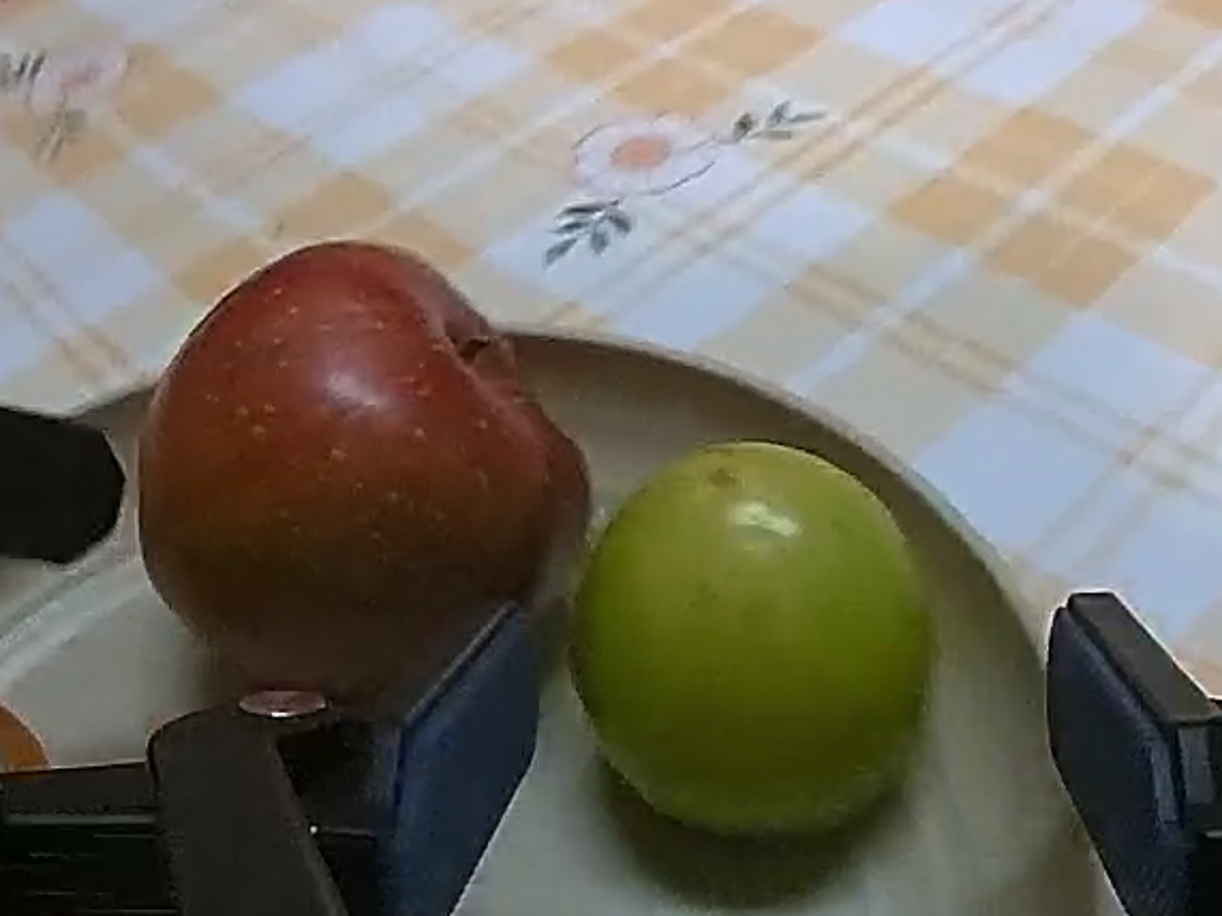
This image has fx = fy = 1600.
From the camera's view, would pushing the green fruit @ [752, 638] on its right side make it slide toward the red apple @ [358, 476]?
yes
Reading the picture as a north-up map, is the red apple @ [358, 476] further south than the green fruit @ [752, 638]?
no
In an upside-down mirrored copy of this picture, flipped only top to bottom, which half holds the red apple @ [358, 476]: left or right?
left
